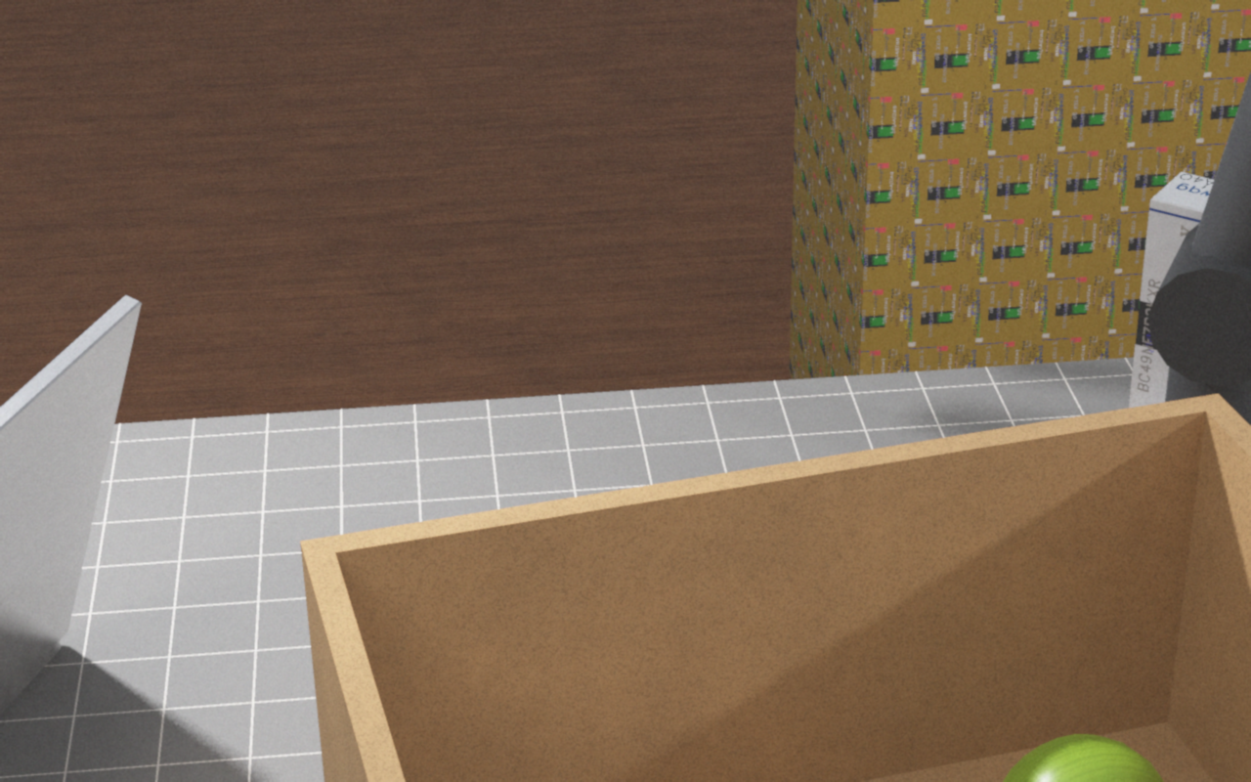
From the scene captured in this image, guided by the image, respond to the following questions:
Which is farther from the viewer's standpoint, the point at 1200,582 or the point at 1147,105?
the point at 1147,105

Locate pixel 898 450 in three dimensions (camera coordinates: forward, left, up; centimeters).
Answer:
(99.5, -11.4, -2.5)

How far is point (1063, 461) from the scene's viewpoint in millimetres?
1011

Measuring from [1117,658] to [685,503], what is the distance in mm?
236

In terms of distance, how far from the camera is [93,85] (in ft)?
12.774

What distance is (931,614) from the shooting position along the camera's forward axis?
3.386 feet

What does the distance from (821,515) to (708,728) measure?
0.112 meters

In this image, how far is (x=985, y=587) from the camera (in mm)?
1033

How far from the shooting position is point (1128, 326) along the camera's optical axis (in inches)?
100.06

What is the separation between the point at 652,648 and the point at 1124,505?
0.215 meters

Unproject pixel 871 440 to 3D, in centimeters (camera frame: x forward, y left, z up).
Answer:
(133.0, -13.7, -2.8)

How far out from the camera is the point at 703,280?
10.699 feet

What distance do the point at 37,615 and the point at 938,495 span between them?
0.426 m

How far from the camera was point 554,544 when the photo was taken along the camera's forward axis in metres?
0.961

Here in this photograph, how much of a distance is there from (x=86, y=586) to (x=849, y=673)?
41.5 centimetres

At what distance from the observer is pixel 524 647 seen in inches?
38.65

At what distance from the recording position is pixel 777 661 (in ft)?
3.351

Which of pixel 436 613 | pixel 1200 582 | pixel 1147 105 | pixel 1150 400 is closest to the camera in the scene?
pixel 436 613

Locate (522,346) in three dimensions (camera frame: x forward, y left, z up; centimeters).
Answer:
(310.6, 13.5, 5.8)

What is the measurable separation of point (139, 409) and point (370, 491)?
1.754 meters

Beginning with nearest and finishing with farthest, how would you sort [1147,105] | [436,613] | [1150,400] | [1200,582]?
[436,613] → [1200,582] → [1150,400] → [1147,105]
